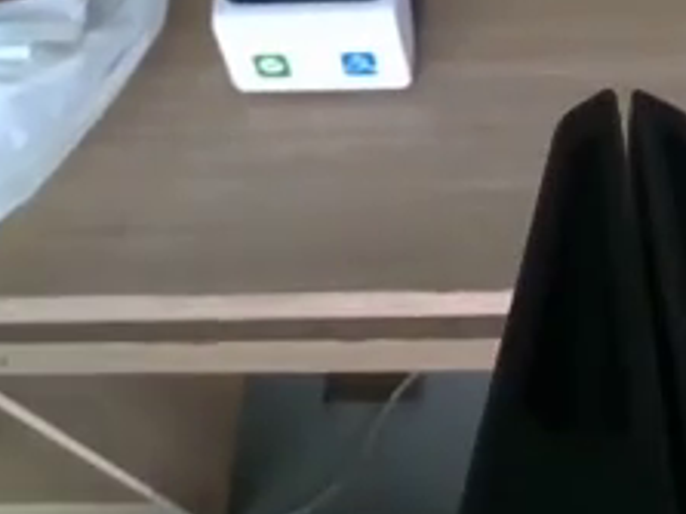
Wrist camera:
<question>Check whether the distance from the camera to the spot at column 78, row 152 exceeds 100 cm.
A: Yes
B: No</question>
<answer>B</answer>
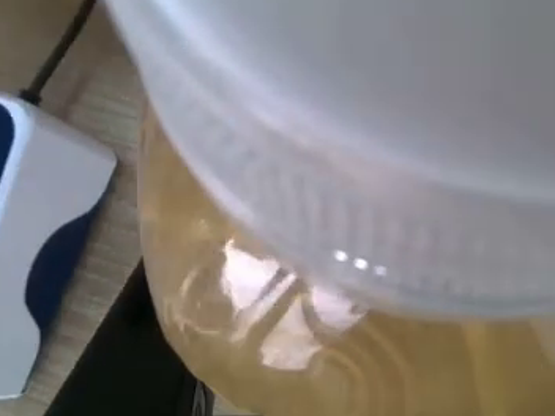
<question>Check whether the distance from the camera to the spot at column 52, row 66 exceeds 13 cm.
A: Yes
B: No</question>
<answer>A</answer>
